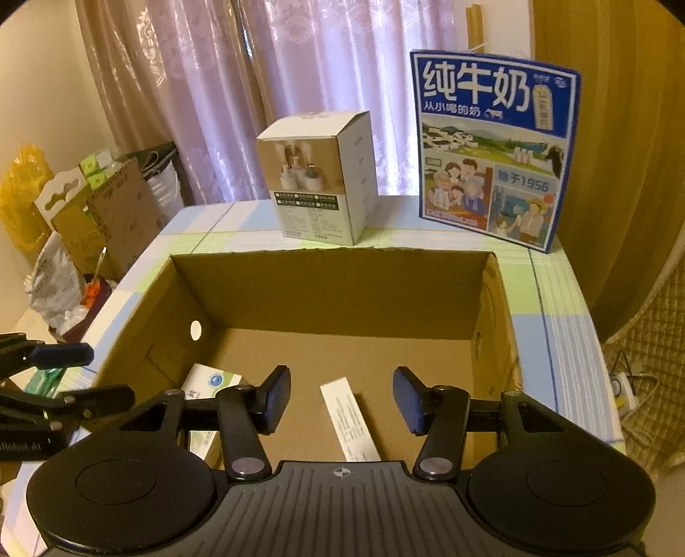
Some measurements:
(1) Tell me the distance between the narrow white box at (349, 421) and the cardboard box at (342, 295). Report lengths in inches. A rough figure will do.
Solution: about 5 in
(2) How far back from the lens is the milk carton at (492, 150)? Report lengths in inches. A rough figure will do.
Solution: about 14 in
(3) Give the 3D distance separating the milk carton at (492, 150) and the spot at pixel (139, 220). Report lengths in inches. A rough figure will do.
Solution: about 52 in
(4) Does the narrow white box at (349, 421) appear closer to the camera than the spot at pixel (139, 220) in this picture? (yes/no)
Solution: yes
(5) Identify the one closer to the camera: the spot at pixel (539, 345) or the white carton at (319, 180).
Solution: the spot at pixel (539, 345)
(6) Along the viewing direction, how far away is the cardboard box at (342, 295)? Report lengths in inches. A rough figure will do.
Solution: about 13 in
